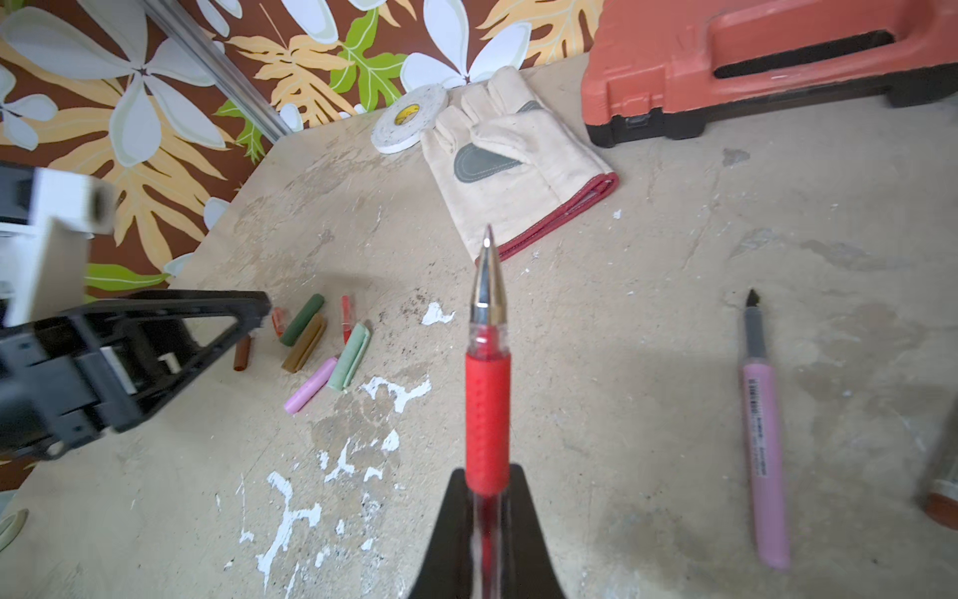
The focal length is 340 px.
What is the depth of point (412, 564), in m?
0.20
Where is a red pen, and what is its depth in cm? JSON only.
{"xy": [487, 354], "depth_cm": 7.2}
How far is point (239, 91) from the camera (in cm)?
64.9
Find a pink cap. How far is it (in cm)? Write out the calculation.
Location: (294, 404)
Endpoints: (287, 412), (337, 360)
Size in the image = sqrt((337 - 287)**2 + (412 - 360)**2) = 72 px
Physical size ~ 6.0 cm
Depth = focal length * physical size / size in the image = 340 * 6.0 / 72 = 28.3 cm
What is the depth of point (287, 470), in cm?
27.3
